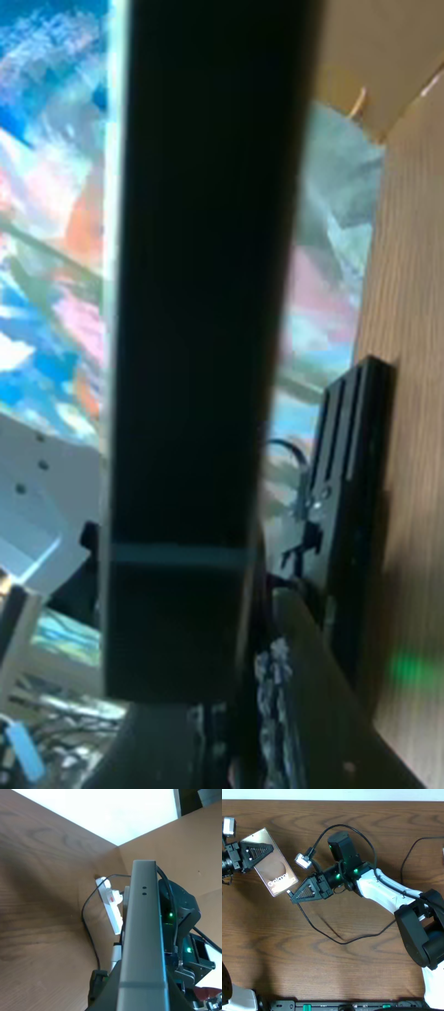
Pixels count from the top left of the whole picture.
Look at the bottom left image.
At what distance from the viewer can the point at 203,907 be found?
964 millimetres

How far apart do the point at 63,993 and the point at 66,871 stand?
0.313m

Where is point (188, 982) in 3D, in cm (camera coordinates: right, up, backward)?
(11.1, -11.9, -27.2)

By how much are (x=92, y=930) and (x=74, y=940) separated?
96 millimetres

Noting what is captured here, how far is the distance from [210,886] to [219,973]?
769 millimetres

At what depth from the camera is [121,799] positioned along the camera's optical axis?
696mm

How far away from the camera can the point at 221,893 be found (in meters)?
0.924

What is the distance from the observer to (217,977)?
0.923 ft

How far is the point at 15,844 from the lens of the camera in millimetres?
444

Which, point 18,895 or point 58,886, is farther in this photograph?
point 58,886

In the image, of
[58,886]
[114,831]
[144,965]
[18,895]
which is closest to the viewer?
[144,965]

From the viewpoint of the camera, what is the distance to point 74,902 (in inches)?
22.10

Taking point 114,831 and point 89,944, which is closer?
point 89,944

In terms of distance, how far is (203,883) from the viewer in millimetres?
959

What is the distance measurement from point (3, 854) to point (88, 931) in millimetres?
272

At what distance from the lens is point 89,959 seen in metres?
0.527

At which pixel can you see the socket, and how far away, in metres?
(112, 906), 0.716 metres

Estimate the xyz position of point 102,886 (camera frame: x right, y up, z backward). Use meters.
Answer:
(-0.026, 0.048, -0.713)
